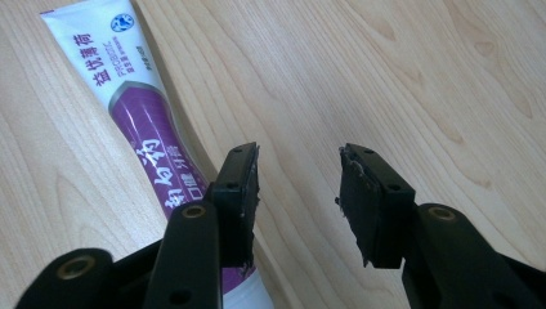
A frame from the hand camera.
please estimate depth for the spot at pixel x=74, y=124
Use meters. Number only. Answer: 0.158
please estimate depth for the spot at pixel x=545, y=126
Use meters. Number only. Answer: 0.196
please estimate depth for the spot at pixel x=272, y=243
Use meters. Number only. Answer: 0.161
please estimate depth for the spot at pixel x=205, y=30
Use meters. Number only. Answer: 0.176
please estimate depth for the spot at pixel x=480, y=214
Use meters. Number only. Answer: 0.180
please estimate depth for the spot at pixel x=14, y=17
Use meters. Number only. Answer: 0.163
